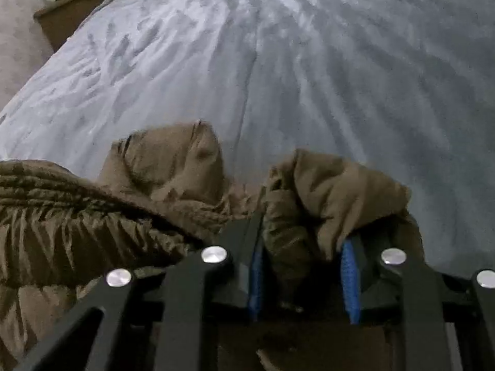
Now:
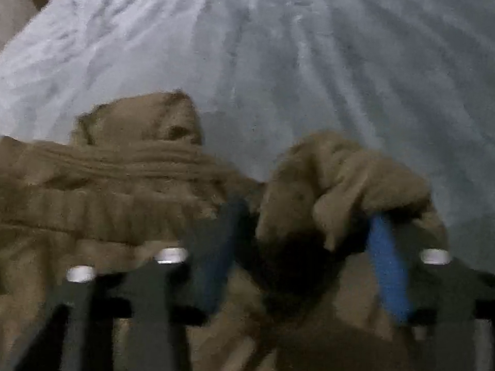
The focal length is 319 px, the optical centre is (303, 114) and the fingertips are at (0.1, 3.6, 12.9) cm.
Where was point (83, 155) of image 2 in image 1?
[120, 176]
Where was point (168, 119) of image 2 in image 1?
[194, 144]
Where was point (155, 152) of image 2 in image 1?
[186, 172]
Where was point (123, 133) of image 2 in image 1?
[157, 156]
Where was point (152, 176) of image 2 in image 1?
[183, 195]
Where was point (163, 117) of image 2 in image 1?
[191, 143]
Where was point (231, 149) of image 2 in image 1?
[247, 169]
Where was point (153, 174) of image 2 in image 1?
[183, 193]
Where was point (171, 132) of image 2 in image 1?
[198, 155]
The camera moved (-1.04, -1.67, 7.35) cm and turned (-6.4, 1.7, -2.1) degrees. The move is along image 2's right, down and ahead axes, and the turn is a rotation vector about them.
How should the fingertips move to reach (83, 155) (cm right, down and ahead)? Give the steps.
Match in image 1: (120, 176)
Lens distortion: too large to triangulate
Estimated depth ≈ 24.3 cm
Right of the camera ≈ -20.4 cm
Down from the camera ≈ 3.9 cm
From the fingertips = (right, down, depth) - fingertips = (-20.4, 3.9, 24.3) - (0.1, 3.6, 12.9) = (-20.5, 0.3, 11.4) cm
Would closing now pinch that exact spot? no
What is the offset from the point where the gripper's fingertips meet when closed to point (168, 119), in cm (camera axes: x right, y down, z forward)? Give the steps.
Match in image 1: (194, 144)
Lens distortion: too large to triangulate
Estimated depth ≈ 29.6 cm
Right of the camera ≈ -13.4 cm
Down from the camera ≈ 0.5 cm
From the fingertips = (right, down, depth) - fingertips = (-13.4, 0.5, 29.6) - (0.1, 3.6, 12.9) = (-13.5, -3.1, 16.7) cm
Would closing now pinch that exact spot? no
